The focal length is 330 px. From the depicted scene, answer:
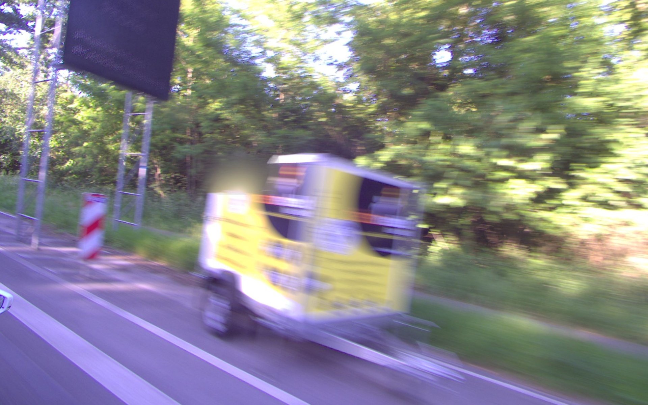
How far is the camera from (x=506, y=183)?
8.44 m

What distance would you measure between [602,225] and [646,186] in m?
2.52

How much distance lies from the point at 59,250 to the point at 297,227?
6643mm

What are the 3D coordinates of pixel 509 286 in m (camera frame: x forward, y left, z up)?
(7.82, -4.33, -1.69)

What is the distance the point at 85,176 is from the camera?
2384 cm

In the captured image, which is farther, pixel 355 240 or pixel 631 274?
pixel 631 274

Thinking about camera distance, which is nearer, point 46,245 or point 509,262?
point 46,245

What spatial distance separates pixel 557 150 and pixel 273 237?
26.7 feet

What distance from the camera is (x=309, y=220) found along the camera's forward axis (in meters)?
2.86

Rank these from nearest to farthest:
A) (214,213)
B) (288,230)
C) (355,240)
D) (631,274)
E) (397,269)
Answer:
(288,230) → (355,240) → (397,269) → (214,213) → (631,274)

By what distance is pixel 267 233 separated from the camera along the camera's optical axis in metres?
3.42

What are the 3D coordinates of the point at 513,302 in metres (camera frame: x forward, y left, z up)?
(7.15, -4.04, -1.88)

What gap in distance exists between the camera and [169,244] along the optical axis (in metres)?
7.29

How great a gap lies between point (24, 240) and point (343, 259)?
7649 millimetres

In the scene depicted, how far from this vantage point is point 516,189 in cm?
815

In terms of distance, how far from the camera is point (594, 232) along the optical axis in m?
8.12

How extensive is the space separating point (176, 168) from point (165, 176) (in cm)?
74

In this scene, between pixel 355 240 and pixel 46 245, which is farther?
pixel 46 245

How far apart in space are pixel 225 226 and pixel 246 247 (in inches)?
26.8

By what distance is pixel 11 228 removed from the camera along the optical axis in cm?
880

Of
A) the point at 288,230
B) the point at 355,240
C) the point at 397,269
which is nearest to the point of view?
the point at 288,230

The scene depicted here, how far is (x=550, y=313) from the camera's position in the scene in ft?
22.3

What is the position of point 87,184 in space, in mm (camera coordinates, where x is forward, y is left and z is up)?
(23396, 16712, 1815)
